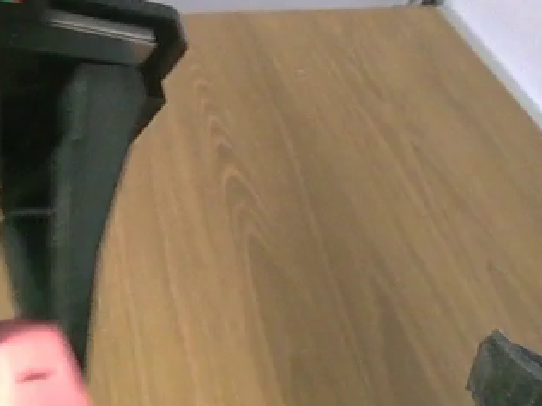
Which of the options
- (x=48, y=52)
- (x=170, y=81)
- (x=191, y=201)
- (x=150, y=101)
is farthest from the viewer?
(x=170, y=81)

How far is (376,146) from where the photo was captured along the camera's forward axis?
22.63 inches

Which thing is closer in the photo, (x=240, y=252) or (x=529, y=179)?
(x=240, y=252)

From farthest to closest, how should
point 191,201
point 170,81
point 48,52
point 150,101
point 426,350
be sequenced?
point 170,81 > point 191,201 > point 426,350 > point 150,101 > point 48,52

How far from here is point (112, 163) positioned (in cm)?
16.4

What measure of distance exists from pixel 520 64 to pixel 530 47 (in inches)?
0.82

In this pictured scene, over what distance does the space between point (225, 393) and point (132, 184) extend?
176 mm

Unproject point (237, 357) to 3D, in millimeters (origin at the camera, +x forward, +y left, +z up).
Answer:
(417, 21, -94)

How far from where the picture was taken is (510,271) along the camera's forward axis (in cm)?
50.6

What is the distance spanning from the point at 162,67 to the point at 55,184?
0.053 m

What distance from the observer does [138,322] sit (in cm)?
41.9

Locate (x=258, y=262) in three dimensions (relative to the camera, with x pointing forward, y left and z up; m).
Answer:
(0.468, 0.010, -0.041)

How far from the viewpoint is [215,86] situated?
0.595 m

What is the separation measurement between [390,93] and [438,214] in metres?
0.147

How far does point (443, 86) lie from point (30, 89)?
1.763 ft

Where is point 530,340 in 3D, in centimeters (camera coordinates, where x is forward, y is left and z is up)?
(46.9, -16.5, -8.8)

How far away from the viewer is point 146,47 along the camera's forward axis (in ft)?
0.609

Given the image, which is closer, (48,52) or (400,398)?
(48,52)

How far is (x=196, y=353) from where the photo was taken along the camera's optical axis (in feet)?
1.352

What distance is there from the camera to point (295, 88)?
0.611 metres

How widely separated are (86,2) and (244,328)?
292mm

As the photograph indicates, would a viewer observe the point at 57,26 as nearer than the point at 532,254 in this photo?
Yes

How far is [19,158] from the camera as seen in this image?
0.192 metres
